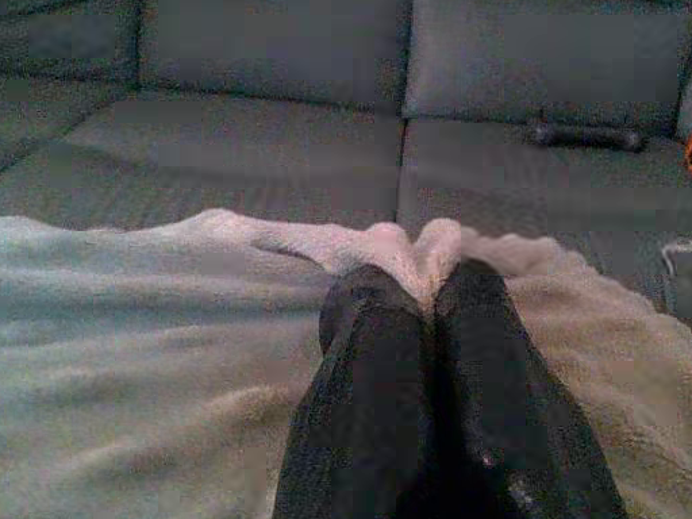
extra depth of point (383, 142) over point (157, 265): 809 millimeters
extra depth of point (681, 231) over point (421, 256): 627 millimeters
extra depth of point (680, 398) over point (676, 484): 22 millimeters
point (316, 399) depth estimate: 66 millimeters
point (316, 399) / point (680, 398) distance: 74 millimeters
